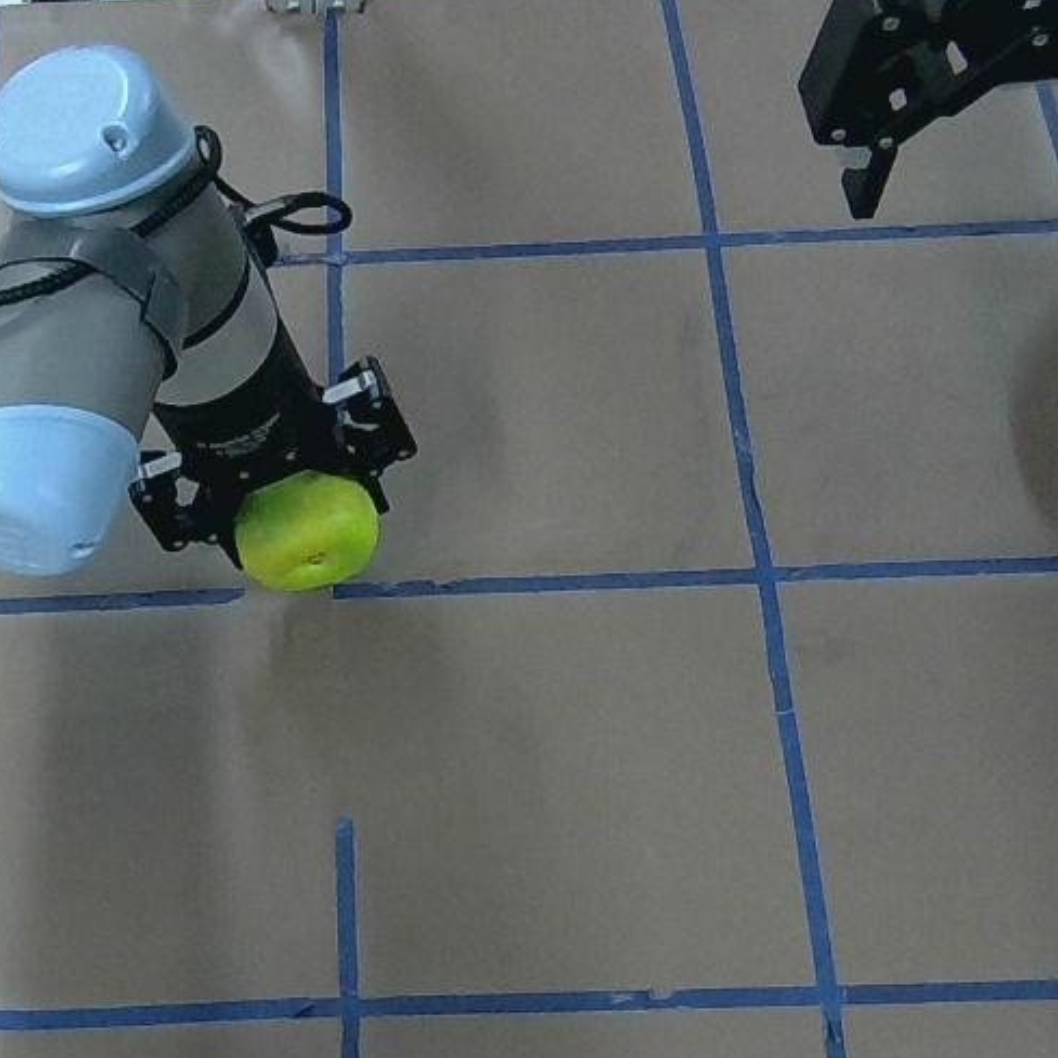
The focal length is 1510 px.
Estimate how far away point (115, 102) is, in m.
0.559
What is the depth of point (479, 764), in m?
0.834
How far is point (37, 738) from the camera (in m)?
0.859
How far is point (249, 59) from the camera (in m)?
1.052
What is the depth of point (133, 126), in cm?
56.0
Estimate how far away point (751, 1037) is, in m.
0.768
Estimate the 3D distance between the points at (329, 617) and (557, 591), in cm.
13.2
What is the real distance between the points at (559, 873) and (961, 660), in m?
0.259
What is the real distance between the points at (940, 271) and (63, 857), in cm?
64.6
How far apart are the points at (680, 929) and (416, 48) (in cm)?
62.3
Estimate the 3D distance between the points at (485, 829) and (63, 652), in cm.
26.2
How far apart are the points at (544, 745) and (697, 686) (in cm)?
9.4
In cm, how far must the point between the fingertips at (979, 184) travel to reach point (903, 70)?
6.9
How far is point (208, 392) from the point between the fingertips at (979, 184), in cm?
32.1
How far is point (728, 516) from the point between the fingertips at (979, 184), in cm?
33.7
